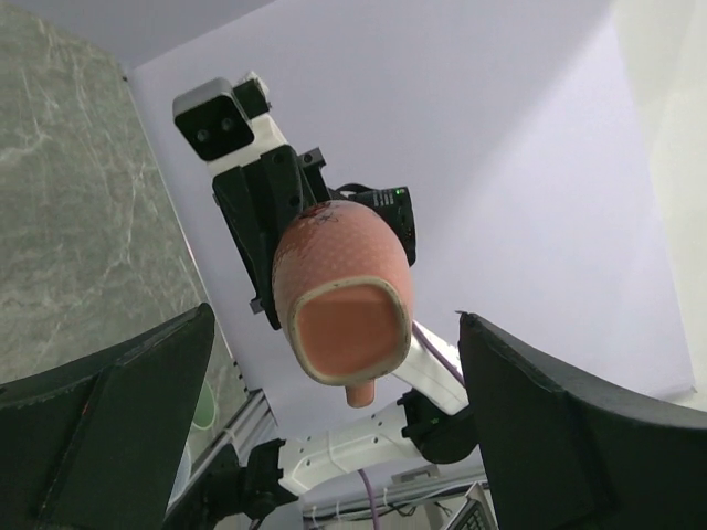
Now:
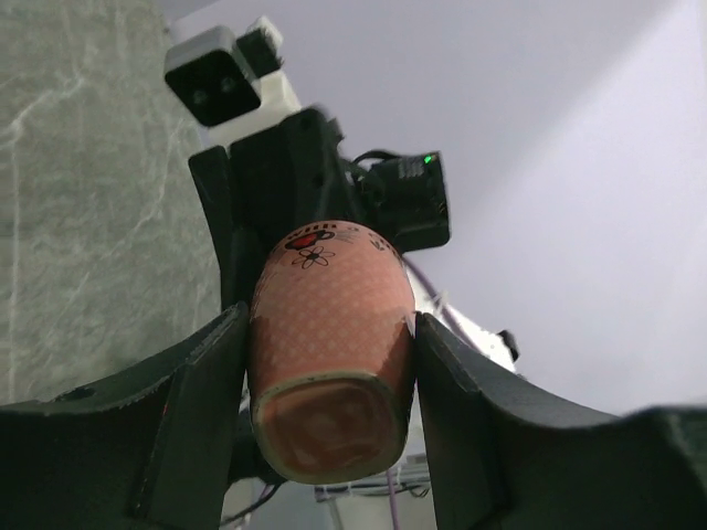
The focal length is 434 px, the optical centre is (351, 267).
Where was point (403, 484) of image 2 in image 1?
[390, 504]
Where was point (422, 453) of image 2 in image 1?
[410, 470]
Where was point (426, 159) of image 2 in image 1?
moved
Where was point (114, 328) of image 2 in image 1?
hidden
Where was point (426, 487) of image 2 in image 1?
[414, 505]
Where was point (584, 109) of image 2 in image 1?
[527, 131]
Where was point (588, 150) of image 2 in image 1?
[534, 168]
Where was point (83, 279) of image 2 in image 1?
[54, 331]
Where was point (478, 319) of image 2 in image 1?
[444, 336]
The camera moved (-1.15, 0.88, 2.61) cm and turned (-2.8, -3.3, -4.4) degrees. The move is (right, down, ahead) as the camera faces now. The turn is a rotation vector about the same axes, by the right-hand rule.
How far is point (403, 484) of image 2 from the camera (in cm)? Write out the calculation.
Match in image 1: (390, 504)
Lens distortion: small
Without the rotation = (390, 504) rotated by (2.8, 3.3, 4.4) degrees = (397, 482)
Parallax in x = 397 - 403 = -6 px, too small to triangulate
Estimated depth ≈ 88.0 cm
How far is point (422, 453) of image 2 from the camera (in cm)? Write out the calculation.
Match in image 1: (410, 470)
Lens distortion: small
Without the rotation = (410, 470) rotated by (2.8, 3.3, 4.4) degrees = (419, 451)
Parallax in x = 419 - 422 = -3 px, too small to triangulate
Estimated depth ≈ 92.1 cm
